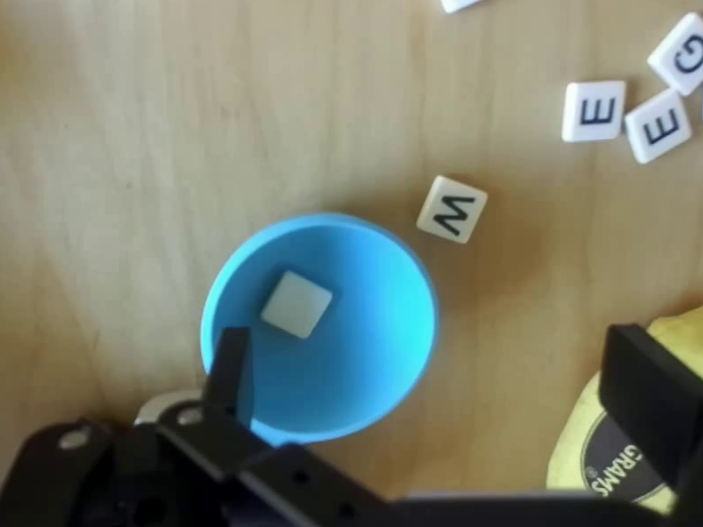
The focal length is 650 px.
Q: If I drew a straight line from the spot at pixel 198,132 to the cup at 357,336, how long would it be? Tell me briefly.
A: About 83 millimetres.
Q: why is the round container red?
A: It isn't red, it's blue.
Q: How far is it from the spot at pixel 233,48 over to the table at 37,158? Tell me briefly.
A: Best guess: 68 millimetres.
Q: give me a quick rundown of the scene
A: A wooden surface holds a round blue container with a plain pale tile inside, and white letter tiles are scattered around it. A yellow pouch with a dark label sits at the lower right, and black gripper parts show along the bottom.
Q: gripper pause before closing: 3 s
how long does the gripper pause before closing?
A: It pauses for 3 s before closing.
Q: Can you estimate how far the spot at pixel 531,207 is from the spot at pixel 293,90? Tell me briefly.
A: About 89 millimetres apart.
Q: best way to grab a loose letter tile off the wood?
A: pinch it by opposite edges
